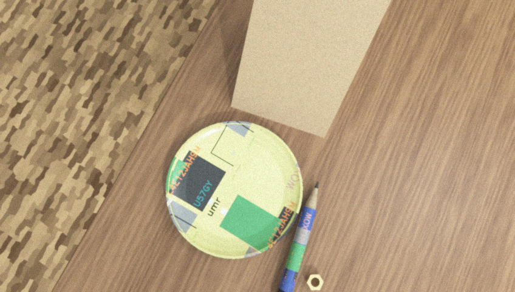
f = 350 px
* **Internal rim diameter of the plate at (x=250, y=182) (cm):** 15
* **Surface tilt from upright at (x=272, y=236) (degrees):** 62
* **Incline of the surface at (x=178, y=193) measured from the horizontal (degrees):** 22
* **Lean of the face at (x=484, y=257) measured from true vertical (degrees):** 90
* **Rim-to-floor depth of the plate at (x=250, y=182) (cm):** 1
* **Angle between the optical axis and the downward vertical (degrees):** 10
